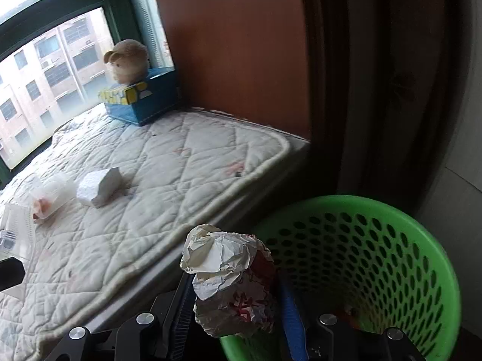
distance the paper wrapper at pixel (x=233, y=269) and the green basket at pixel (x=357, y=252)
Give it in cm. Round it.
Looks like 30 cm.
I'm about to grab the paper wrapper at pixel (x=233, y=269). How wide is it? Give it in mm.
Roughly 38 mm.
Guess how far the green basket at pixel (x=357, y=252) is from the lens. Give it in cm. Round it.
Looks like 32 cm.
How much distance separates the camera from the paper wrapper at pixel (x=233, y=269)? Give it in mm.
97 mm, roughly.
